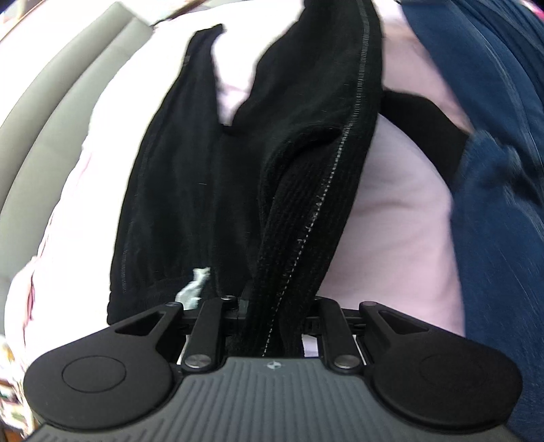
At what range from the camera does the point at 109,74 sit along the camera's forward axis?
0.871 m

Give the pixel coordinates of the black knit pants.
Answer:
(190, 177)

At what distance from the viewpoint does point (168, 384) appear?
4.8 cm

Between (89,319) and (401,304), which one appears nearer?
(401,304)

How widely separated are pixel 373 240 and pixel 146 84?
89.8 centimetres

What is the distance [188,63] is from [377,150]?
0.562m

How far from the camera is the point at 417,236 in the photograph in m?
0.233

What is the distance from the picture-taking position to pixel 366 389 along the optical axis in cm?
4.9

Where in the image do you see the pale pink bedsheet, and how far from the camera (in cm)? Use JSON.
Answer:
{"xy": [401, 218], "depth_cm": 24.4}

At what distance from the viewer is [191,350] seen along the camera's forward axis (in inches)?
2.56

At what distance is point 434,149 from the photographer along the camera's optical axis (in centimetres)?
27.0

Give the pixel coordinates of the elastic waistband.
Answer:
(146, 286)

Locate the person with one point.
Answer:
[493, 170]

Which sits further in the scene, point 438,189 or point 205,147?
point 205,147

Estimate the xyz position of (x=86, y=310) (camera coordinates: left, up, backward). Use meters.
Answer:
(0.420, -0.192, -0.417)

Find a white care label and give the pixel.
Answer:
[194, 286]

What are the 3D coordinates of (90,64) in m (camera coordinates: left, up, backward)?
(0.913, 0.793, -0.789)

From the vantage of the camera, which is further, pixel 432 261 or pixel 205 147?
pixel 205 147

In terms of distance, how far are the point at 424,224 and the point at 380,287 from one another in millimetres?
83

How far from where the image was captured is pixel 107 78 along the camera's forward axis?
0.868 meters

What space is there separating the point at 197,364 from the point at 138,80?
1.037 meters

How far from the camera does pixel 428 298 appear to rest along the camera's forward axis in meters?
0.211
